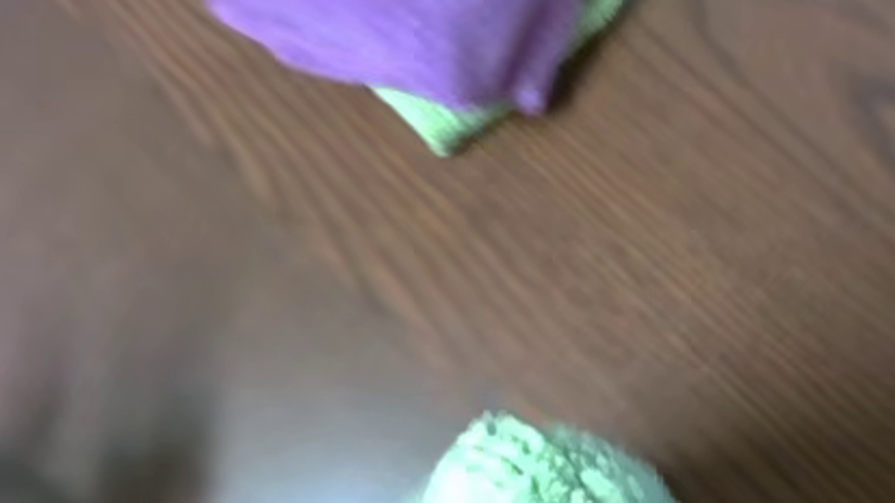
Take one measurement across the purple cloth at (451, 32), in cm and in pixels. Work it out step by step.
True size ≈ 17.0 cm
Endpoints: (239, 32), (573, 32)
Size in pixels = 573 − 239 = 334 px
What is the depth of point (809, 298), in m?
0.33
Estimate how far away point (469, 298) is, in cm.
36.2
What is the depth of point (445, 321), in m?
0.36
